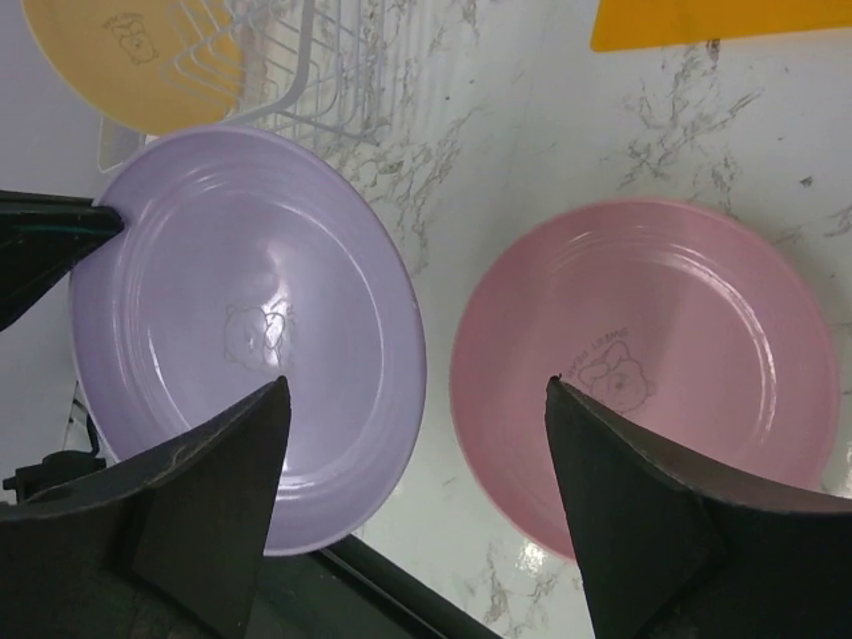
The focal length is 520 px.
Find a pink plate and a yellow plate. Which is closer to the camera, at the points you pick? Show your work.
Pink plate: pixel (660, 306), depth ≈ 29.0 cm
Yellow plate: pixel (120, 49), depth ≈ 47.7 cm
Comparison: 29.0 < 47.7
Closer: pink plate
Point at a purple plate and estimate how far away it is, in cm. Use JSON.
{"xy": [253, 272], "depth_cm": 25.1}
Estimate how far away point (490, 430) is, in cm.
33.4
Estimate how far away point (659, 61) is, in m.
0.311
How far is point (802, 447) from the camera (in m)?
0.247
